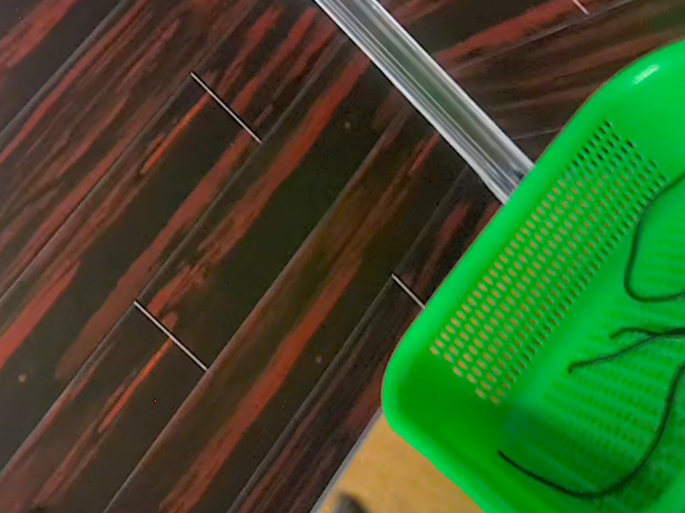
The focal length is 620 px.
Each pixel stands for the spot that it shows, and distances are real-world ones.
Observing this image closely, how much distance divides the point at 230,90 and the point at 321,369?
328 mm

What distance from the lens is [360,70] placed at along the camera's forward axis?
30.99 inches

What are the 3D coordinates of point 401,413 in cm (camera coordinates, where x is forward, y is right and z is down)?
(51.4, 3.7, 10.9)

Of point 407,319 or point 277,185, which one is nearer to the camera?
point 277,185

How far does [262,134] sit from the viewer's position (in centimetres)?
73.1

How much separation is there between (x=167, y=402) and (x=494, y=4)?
0.52m

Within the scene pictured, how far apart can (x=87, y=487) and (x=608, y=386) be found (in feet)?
1.64

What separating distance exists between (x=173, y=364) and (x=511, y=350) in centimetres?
34.3

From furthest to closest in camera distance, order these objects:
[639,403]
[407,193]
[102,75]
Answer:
[407,193], [102,75], [639,403]

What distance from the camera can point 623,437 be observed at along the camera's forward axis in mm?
491

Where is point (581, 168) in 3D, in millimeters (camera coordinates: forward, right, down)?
(597, 195, -76)

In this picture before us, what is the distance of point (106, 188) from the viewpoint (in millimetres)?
650

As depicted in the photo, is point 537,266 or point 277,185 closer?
point 537,266

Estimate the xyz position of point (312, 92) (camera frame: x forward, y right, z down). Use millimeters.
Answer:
(759, -39, -190)

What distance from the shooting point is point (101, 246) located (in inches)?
25.60

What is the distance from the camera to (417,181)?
32.42 inches

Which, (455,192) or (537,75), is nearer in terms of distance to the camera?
(537,75)

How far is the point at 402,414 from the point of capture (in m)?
0.51

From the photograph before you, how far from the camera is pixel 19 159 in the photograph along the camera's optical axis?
1.989 feet

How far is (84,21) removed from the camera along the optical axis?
2.073 ft

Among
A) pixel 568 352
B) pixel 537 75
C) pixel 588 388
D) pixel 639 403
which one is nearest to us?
pixel 639 403

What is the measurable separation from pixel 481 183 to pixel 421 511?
0.42m

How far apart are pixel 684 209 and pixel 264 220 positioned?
15.31 inches
